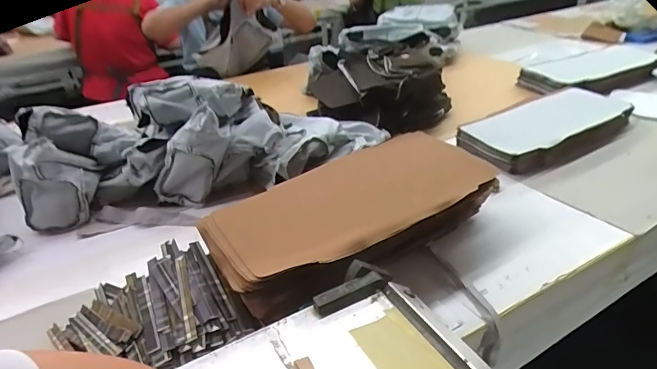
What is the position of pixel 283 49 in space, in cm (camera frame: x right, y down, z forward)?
(-26.7, -79.8, 246.9)

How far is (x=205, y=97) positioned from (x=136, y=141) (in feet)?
0.525

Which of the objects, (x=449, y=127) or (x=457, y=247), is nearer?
(x=457, y=247)

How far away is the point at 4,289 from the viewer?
68.9 centimetres

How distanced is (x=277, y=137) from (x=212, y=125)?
0.126m

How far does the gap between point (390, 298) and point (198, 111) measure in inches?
20.83

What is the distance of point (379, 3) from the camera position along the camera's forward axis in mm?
2459

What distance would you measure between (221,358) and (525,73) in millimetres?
1150

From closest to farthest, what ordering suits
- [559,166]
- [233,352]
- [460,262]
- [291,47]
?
[233,352] < [460,262] < [559,166] < [291,47]

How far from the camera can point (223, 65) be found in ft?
4.790

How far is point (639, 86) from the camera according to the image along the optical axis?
1222 millimetres

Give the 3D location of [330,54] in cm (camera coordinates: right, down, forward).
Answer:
(0.6, -37.2, 120.0)

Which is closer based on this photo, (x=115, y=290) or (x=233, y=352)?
(x=233, y=352)

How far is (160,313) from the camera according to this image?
0.542 metres

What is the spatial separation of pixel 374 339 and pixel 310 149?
1.594 ft

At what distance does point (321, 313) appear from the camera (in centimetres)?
44.1

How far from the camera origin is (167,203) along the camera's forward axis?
0.837 meters

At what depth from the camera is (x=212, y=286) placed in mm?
559

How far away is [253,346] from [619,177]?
0.804m

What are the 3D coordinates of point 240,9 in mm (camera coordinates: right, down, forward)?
(-292, -581, 1394)

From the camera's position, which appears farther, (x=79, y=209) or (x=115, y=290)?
(x=79, y=209)

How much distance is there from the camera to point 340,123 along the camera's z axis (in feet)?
3.100

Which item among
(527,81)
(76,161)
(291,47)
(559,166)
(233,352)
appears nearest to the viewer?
(233,352)
